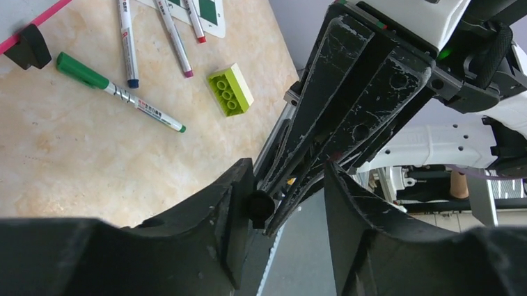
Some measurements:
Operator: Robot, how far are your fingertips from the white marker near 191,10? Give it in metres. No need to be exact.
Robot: 0.32 meters
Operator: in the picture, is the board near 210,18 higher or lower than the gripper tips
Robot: higher
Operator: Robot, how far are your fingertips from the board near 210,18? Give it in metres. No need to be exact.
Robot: 0.36 meters
